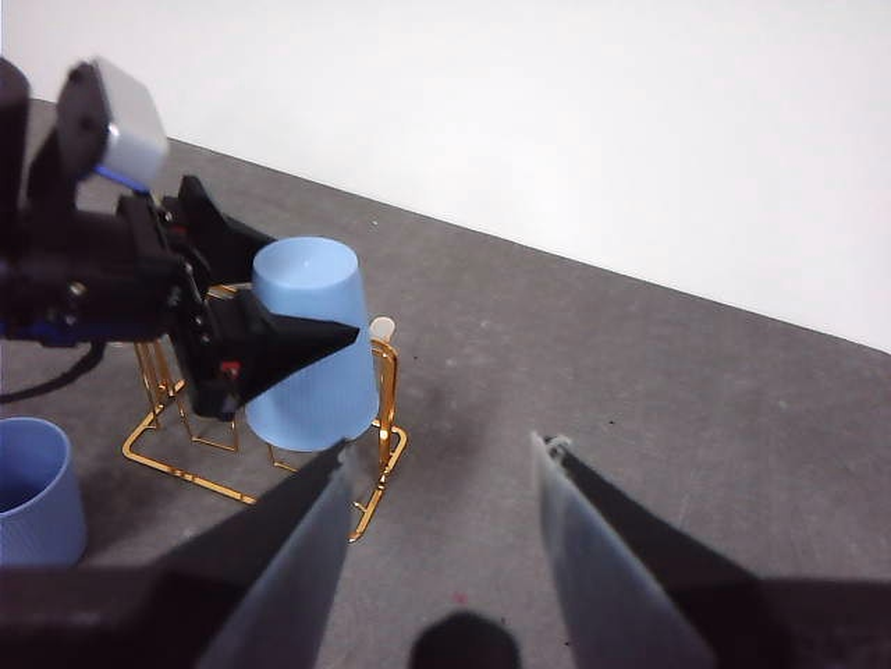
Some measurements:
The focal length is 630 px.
### Suppose someone rolled the ribbed blue plastic cup at 42,512 directly at the pale blue cup at 308,278. Would it head toward the right or left of the photo?
right

### Which way, rightward or leftward in the camera's view, must the ribbed blue plastic cup at 42,512 be slid to knock into the pale blue cup at 308,278?
rightward

### If this photo were flipped upside down, would the ribbed blue plastic cup at 42,512 appear above the pale blue cup at 308,278?
yes

